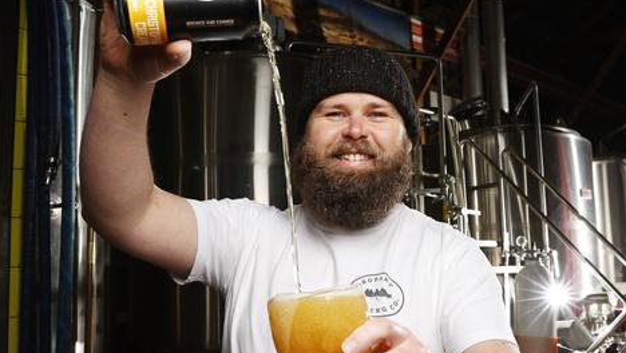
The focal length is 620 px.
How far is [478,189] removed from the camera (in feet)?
16.8

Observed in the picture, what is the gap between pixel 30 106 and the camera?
7.96 ft

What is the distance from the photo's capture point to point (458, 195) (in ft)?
15.2

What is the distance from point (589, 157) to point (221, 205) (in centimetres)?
476

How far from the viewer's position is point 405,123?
6.65 ft

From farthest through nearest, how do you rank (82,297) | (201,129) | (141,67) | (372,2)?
1. (372,2)
2. (201,129)
3. (82,297)
4. (141,67)

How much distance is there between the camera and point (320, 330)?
864 millimetres

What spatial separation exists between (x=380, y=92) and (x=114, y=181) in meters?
0.83

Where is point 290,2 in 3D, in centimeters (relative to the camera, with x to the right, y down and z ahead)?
(-22, -173, 621)

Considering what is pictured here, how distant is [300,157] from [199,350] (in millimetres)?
1820

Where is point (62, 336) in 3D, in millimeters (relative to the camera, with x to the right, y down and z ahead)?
(-871, 556, 2172)

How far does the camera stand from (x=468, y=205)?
206 inches

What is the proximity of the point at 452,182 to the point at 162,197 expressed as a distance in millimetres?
3117

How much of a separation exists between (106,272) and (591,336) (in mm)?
2898

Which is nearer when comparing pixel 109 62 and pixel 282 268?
pixel 109 62

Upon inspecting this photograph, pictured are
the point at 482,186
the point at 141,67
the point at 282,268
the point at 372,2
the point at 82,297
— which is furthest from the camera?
the point at 372,2

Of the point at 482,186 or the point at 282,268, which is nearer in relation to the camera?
the point at 282,268

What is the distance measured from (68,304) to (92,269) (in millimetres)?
859

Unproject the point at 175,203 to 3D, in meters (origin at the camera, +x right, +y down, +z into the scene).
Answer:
(-0.37, 0.07, 1.67)

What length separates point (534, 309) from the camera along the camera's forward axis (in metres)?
3.86

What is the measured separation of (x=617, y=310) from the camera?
168 inches

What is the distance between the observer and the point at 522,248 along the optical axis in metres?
4.41

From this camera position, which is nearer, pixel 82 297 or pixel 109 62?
pixel 109 62
